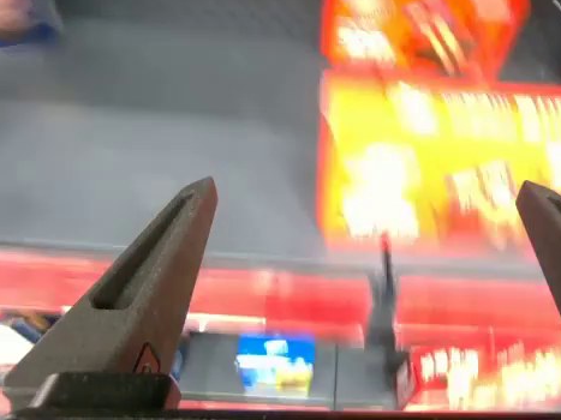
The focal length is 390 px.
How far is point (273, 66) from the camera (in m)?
0.39
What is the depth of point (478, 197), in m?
0.25
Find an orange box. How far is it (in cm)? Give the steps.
Position in the image: (441, 30)
Edge pixels: (322, 33), (515, 33)
Size in the image = 515 - 322 = 193 px
Physical size: about 19.8 cm
Depth = focal length * physical size / size in the image = 390 * 19.8 / 193 = 40.0 cm
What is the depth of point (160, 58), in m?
0.38
